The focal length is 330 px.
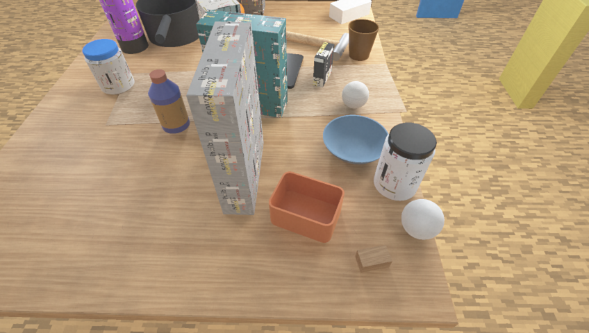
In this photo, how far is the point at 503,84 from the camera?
2201mm

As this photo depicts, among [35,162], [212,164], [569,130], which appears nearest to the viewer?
[212,164]

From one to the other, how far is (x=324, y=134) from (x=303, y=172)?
0.092 metres

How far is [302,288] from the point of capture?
50.6 centimetres

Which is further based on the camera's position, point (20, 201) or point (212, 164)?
point (20, 201)

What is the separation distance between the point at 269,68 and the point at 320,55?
0.569 feet

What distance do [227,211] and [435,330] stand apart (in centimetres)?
106.9

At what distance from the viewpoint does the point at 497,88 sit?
86.43 inches

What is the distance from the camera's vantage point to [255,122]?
58.3 centimetres

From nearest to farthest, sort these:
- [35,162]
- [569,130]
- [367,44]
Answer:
[35,162], [367,44], [569,130]

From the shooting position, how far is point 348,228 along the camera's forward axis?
573 millimetres

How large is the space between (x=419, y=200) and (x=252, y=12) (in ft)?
2.783

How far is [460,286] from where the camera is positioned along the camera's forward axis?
4.412ft

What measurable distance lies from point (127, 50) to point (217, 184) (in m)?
0.639

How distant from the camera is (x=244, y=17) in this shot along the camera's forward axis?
0.638 meters

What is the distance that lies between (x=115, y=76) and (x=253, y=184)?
0.471 meters

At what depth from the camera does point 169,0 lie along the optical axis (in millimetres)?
1010

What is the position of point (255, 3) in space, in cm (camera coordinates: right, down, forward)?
(-12.6, -52.3, 105.5)

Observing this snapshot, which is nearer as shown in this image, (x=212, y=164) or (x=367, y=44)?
(x=212, y=164)

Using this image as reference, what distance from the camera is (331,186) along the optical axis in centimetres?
56.5

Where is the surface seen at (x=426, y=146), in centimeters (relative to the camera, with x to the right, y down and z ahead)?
(21.0, -3.3, 52.3)

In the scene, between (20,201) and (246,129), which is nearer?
(246,129)

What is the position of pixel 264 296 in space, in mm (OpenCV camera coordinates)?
(-45, 198, 498)
